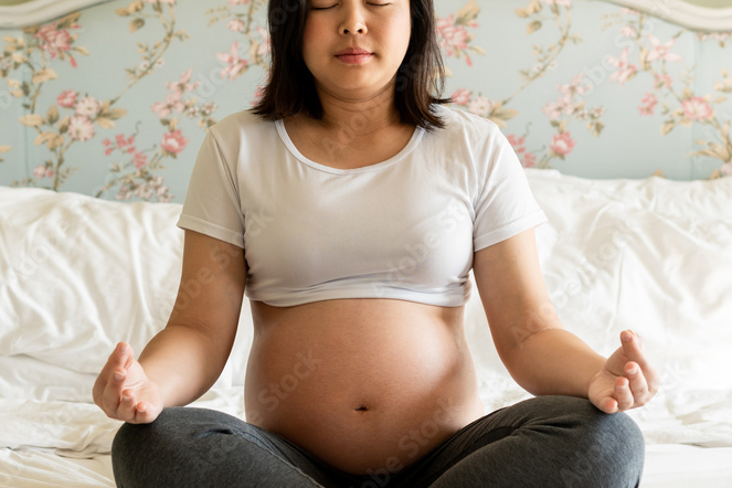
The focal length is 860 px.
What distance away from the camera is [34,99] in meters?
1.97

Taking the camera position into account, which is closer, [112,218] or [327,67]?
[327,67]

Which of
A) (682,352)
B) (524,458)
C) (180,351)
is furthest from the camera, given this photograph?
(682,352)

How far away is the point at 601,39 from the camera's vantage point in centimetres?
207

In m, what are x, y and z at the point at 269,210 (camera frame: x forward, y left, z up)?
(1.07, 0.12, 0.04)

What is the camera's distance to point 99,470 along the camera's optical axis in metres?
1.17

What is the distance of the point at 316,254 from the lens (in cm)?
104

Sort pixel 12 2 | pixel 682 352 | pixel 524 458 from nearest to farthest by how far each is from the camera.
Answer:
pixel 524 458 → pixel 682 352 → pixel 12 2

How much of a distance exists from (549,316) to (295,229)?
0.32 m

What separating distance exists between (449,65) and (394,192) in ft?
3.46

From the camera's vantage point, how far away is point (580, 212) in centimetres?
180

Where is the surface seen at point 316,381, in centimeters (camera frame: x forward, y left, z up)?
(101, 6, -16)

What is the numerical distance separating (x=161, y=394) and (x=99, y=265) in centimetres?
80

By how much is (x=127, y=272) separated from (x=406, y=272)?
774mm

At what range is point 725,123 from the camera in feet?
6.87

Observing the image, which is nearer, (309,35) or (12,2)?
(309,35)

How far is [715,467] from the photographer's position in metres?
1.15

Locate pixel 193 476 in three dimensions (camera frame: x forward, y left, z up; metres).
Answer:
(0.81, 0.17, -0.22)

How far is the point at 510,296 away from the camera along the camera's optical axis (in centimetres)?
108

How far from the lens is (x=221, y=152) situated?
3.68 ft

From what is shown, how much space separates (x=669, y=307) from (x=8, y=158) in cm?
146

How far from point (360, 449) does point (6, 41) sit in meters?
1.45

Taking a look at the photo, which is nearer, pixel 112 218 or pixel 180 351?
pixel 180 351
